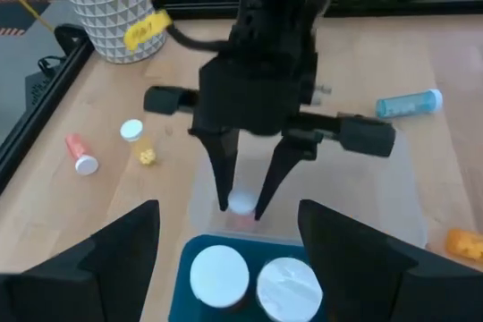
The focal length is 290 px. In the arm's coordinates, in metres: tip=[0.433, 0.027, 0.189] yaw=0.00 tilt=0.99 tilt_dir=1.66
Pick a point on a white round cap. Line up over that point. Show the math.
White round cap: at (218, 269)
Spot straight below the gripper: (242, 290)
Gap right in the image ≈ -0.017 m
Gap up in the image ≈ 0.016 m
Image right, in the arm's axes = (cos(yaw), sin(yaw)) = (cos(0.00), sin(0.00)) = (1.000, 0.000)
Image up, in the arm's axes = (-sin(yaw), cos(yaw)) = (0.000, 1.000)
Move = gap right × image right + gap up × image up = -0.017 × (1.000, 0.000) + 0.016 × (0.000, 1.000) = (-0.017, 0.016) m
Goal = tip + move = (0.433, 0.027) + (-0.017, 0.016) = (0.416, 0.043) m
Length of the move = √((-0.017)² + 0.016²) = 0.023 m
Lined up before moving (within 0.02 m)? 0.023 ≥ 0.02, so no
